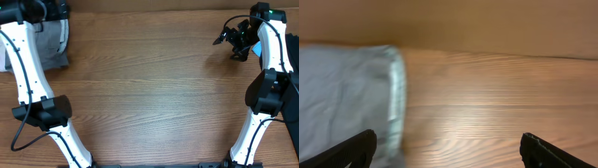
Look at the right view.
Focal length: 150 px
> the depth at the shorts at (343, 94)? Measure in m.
0.319 m
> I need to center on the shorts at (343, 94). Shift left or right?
left
